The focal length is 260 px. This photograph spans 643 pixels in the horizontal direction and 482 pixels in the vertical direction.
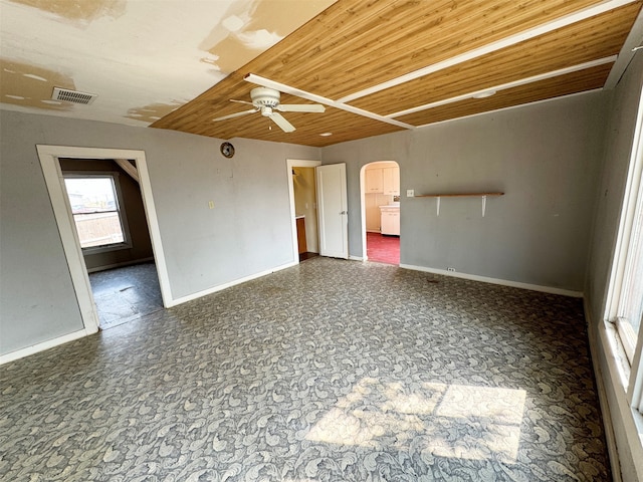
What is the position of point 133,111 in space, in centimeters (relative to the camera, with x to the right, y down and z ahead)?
(-197, -135, 272)

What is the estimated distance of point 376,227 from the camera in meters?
8.30

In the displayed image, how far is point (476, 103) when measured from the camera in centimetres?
305

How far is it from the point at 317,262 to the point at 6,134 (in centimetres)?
445

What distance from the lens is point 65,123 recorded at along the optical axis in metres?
2.78

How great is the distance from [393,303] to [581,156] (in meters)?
2.73

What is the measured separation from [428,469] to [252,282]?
11.8ft

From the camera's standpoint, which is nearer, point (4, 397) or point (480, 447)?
point (480, 447)

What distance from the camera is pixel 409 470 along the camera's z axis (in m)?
1.40

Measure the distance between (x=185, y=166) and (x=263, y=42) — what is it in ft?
8.82

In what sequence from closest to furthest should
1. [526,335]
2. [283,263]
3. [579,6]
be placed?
[579,6]
[526,335]
[283,263]

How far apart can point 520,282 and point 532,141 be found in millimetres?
1853

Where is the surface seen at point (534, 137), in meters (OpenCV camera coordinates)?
(2.63, -1.28, 3.20)

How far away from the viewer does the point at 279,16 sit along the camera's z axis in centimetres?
133

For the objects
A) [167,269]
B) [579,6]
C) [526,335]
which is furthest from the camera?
[167,269]

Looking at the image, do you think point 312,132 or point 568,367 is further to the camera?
point 312,132

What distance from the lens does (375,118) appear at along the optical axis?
11.2 ft

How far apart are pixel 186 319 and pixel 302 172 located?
408 centimetres

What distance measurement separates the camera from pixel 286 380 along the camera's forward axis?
2121 millimetres

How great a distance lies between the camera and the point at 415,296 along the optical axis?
349 centimetres

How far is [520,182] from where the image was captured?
3375 millimetres

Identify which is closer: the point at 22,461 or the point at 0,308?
the point at 22,461

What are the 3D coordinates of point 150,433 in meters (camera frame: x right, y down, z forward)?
(-1.14, 1.28, 1.72)
